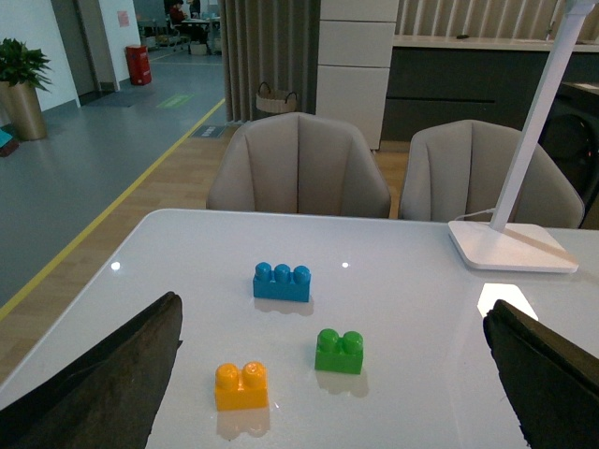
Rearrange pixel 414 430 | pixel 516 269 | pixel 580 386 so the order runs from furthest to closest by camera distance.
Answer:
pixel 516 269
pixel 414 430
pixel 580 386

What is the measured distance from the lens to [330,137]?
0.937 meters

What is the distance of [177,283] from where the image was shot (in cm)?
66.8

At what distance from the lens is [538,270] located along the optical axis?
2.356 ft

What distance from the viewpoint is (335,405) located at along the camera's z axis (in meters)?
0.466

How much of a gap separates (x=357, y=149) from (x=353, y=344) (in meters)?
0.577

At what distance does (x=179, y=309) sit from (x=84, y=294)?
644mm

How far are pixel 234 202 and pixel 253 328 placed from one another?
1.463 feet

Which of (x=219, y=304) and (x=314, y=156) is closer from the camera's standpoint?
(x=219, y=304)

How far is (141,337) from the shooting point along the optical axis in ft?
0.258

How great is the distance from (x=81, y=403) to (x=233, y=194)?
90.2 centimetres

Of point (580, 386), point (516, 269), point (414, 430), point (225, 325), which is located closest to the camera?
point (580, 386)

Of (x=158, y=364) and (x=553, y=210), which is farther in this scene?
(x=553, y=210)

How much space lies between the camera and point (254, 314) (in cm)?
60.5

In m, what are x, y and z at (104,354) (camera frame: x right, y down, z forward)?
(-0.038, 0.025, 0.073)

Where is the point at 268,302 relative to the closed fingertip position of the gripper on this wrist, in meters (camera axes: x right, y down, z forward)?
(-0.061, 0.102, 0.528)

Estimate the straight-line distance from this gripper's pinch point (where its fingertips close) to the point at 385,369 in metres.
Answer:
0.457

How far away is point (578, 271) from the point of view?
0.733 m

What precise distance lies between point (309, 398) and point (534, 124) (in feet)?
2.074

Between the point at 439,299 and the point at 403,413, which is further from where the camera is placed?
the point at 439,299

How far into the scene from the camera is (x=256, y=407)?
0.452 m

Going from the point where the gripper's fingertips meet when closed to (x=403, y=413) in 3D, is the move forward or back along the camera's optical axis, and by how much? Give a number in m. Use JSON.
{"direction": "forward", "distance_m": 0.354}

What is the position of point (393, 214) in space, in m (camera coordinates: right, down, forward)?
(0.258, -0.040, 1.019)

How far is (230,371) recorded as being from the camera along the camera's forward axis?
43.1 cm

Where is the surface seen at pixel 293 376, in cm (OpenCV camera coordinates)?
(-0.7, 19.8, 50.1)

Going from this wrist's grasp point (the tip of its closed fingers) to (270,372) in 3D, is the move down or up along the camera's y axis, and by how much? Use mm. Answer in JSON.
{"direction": "down", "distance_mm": 173}
